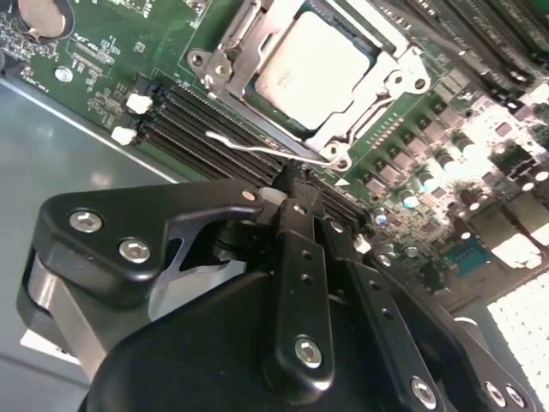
lens-to-pixel [196, 131] distance: 182mm
depth reading for pixel [485, 376]: 80mm
pixel [476, 23]/pixel [307, 339] closer to camera: Pixel [307, 339]
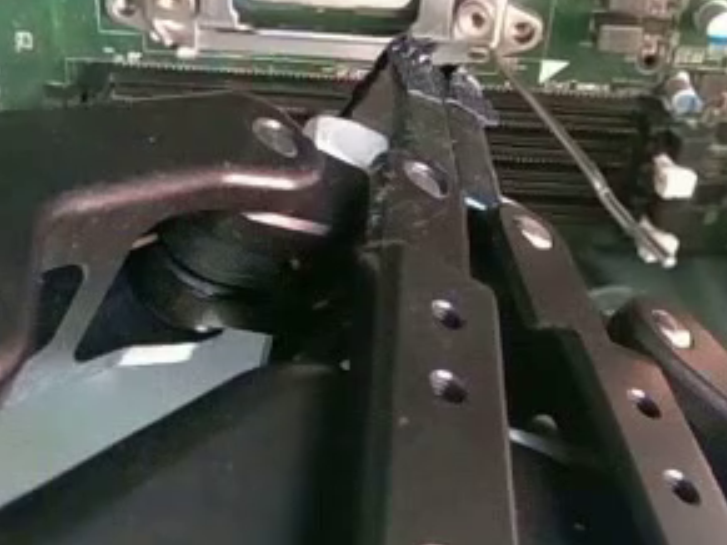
lens-to-pixel [253, 158] distance: 104mm
depth reading for pixel [555, 306]: 109mm
pixel [281, 143]/pixel [208, 513] closer to camera: Pixel [208, 513]
